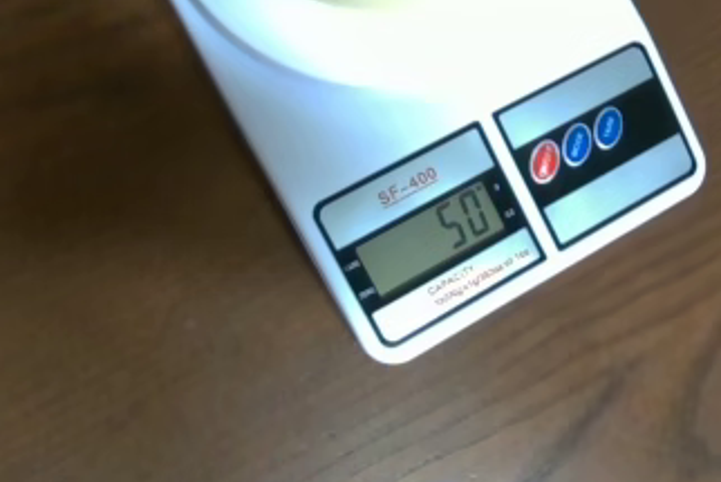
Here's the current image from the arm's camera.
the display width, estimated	19 millimetres.
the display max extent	51 millimetres.
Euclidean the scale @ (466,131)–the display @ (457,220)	32 millimetres.
